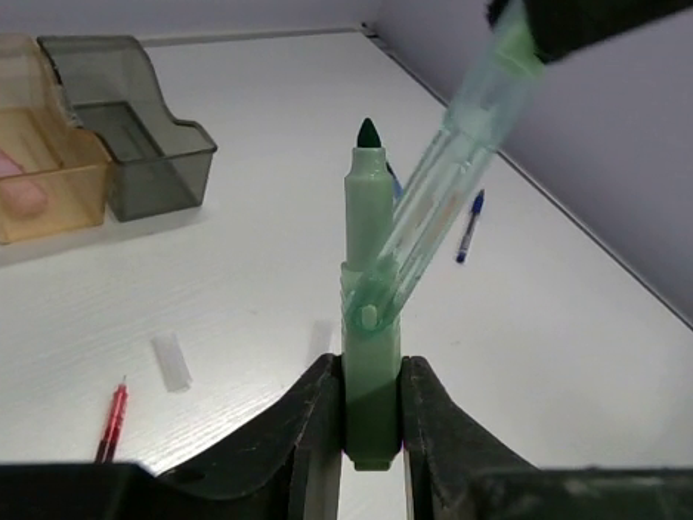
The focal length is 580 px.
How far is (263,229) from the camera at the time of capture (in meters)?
0.518

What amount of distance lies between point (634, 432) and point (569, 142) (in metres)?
0.393

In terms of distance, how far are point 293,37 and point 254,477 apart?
0.777m

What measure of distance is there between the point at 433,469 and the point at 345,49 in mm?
794

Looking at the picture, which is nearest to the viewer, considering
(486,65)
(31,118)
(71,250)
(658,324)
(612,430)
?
(486,65)

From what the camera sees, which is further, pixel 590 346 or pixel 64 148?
pixel 590 346

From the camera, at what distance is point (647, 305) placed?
62.9cm

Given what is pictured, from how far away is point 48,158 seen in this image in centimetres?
49.7

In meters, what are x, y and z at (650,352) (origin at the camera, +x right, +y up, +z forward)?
(0.317, -0.096, 0.571)

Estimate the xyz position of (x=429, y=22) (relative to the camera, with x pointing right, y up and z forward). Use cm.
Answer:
(12.0, 33.8, 84.3)

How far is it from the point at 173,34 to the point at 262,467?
2.374ft

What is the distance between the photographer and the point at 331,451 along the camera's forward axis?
0.104 m

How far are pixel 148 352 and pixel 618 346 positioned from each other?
0.442m

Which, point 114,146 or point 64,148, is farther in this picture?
point 114,146

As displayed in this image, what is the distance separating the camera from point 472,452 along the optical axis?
8.1cm

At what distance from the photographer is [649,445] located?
48.3cm

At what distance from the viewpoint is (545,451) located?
445 mm

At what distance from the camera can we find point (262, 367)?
42.2 centimetres

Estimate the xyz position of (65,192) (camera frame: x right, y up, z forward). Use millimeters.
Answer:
(-194, 46, 422)

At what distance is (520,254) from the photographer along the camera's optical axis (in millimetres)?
614

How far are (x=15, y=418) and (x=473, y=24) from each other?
0.705 metres

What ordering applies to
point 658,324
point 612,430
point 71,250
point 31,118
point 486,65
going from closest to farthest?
point 486,65 < point 71,250 < point 612,430 < point 31,118 < point 658,324

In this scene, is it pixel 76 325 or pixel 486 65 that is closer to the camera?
pixel 486 65
